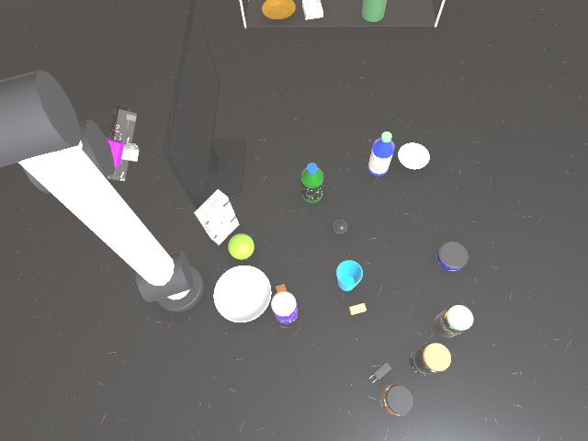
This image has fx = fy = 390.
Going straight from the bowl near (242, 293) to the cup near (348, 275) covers 32.2cm.
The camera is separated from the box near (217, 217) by 110.5cm.
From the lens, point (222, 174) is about 132.3cm away.
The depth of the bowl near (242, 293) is 115.3cm.
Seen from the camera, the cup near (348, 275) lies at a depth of 115.9cm.
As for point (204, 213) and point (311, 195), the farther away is point (311, 195).
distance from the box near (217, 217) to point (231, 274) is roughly 18.0cm
